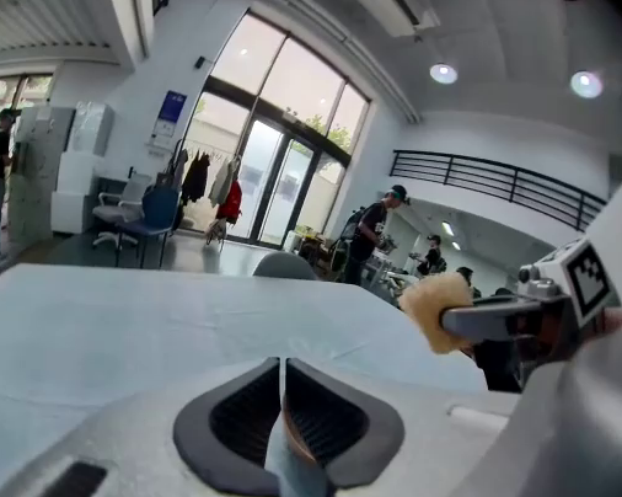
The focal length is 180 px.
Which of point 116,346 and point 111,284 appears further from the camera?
point 111,284

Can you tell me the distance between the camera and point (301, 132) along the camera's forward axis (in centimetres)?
362.4

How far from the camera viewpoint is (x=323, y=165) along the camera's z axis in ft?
13.620

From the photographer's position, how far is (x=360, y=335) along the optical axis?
1.393 ft

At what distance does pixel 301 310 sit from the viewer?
43.5 cm

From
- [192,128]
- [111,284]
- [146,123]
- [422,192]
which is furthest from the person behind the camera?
[422,192]

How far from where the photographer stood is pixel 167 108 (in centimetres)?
189.0

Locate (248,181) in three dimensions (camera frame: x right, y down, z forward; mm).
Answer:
(-1164, -1318, 3369)

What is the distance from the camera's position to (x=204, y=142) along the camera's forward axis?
102.96 inches

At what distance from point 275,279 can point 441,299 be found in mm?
453

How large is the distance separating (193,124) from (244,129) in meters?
0.888

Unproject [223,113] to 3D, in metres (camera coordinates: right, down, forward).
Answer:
(-1.426, -2.392, 2.646)

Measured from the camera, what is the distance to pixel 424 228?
4930 millimetres

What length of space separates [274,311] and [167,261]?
217.9 cm

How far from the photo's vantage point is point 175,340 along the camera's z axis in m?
0.197

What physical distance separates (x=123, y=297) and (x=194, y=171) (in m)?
2.933

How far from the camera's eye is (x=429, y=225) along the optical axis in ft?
15.918

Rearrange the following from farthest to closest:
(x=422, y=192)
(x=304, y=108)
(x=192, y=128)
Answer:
(x=422, y=192)
(x=304, y=108)
(x=192, y=128)

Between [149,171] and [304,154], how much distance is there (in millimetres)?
2992

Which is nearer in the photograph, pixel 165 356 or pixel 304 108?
pixel 165 356

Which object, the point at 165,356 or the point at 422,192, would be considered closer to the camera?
the point at 165,356

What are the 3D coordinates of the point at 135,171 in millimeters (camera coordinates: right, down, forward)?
(-2431, -1188, 1873)

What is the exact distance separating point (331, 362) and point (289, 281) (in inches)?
12.92
